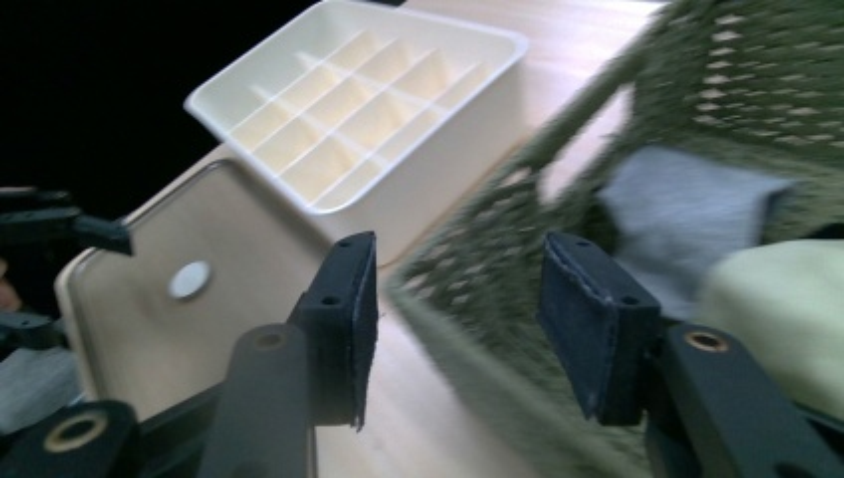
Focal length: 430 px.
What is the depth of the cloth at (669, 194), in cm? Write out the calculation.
Actual size ≈ 7.1 cm
Edge pixels: (627, 157), (732, 251)
Apparent size = √((732 − 627)² + (251 − 157)²) = 141 px
Depth = focal length × actual size ÷ apparent size = 430 × 7.1 ÷ 141 = 21.7 cm
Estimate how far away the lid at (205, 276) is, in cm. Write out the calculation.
Actual size ≈ 21.3 cm
Edge pixels: (80, 370), (291, 213)
Apparent size = √((291 − 80)² + (370 − 213)²) = 263 px
Depth = focal length × actual size ÷ apparent size = 430 × 21.3 ÷ 263 = 34.8 cm
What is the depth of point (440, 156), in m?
0.291
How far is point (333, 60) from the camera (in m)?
0.448
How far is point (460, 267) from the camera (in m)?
0.184
